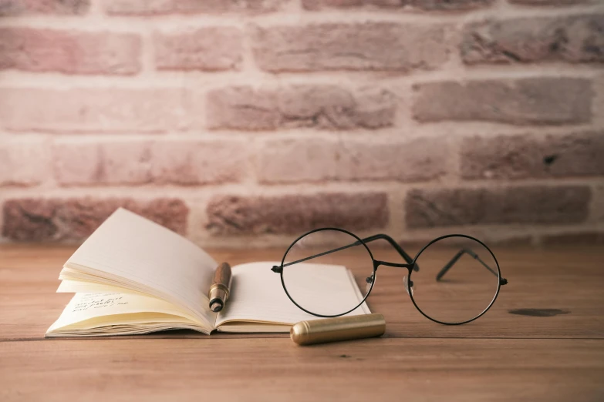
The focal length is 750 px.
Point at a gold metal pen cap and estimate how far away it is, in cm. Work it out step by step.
Pixel: (338, 329)
Opposite edges: (289, 334), (385, 323)
Apparent size = sqrt((385 - 289)^2 + (334 - 323)^2) = 97 px
True size ≈ 5.5 cm
Distance = focal length * true size / apparent size = 750 * 5.5 / 97 = 42.5 cm
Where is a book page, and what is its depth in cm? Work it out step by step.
Pixel: (119, 313)
Opposite edges: (62, 313), (210, 328)
Apparent size = sqrt((210 - 62)^2 + (328 - 313)^2) = 149 px
True size ≈ 8.8 cm
Distance = focal length * true size / apparent size = 750 * 8.8 / 149 = 44.3 cm
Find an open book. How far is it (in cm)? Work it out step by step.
Pixel: (173, 287)
Opposite edges: (60, 278), (368, 308)
Apparent size = sqrt((368 - 60)^2 + (308 - 278)^2) = 309 px
True size ≈ 18.8 cm
Distance = focal length * true size / apparent size = 750 * 18.8 / 309 = 45.6 cm
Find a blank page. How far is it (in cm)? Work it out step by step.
Pixel: (148, 260)
Opposite edges: (89, 237), (210, 285)
Apparent size = sqrt((210 - 89)^2 + (285 - 237)^2) = 130 px
True size ≈ 8.2 cm
Distance = focal length * true size / apparent size = 750 * 8.2 / 130 = 47.3 cm
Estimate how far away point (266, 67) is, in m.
0.642
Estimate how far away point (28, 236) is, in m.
0.659
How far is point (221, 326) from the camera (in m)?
0.445
